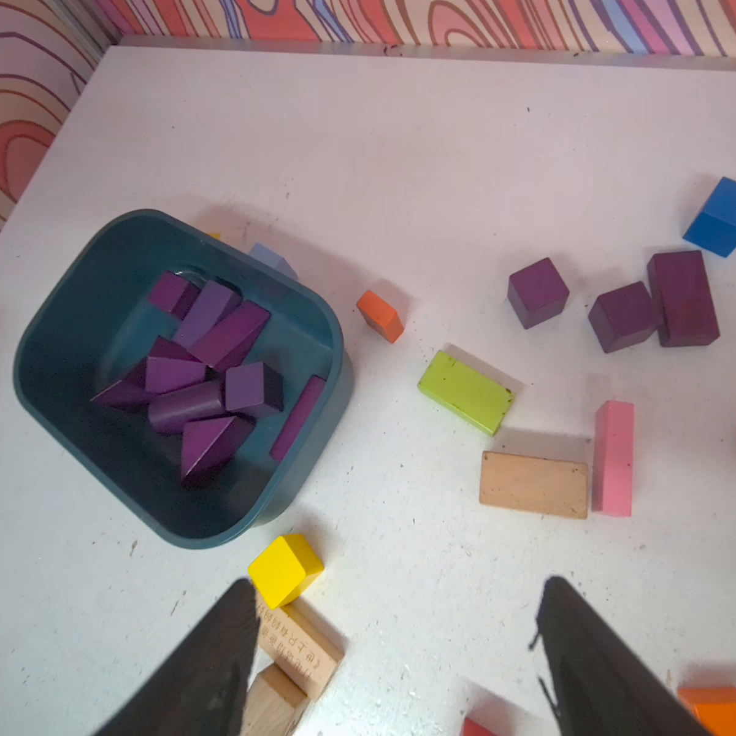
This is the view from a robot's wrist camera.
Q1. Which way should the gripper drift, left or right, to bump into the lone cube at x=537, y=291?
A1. right

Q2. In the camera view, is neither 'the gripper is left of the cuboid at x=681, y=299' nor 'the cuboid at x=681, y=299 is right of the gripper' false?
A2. yes

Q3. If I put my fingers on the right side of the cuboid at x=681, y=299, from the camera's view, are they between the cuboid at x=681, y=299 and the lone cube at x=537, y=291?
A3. no

